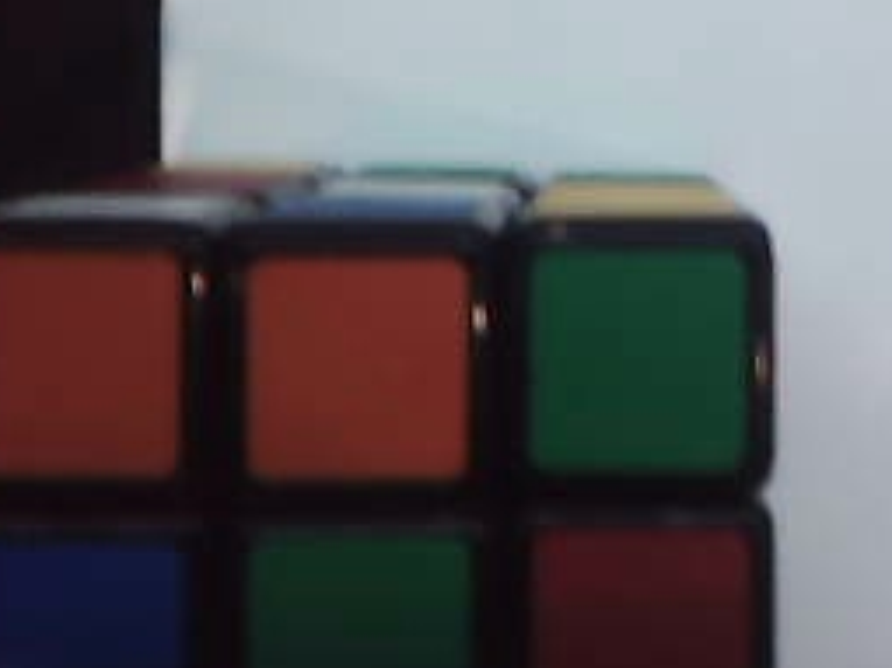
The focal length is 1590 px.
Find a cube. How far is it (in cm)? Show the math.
Location: (362, 610)
Edges: (246, 647), (473, 647)
Size in pixels = 473 - 246 = 227 px
Actual size: about 1.5 cm
Depth = focal length * actual size / size in pixels = 1590 * 1.5 / 227 = 10.5 cm
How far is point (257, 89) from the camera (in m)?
0.17
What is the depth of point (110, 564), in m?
0.11
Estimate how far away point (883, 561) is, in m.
0.17
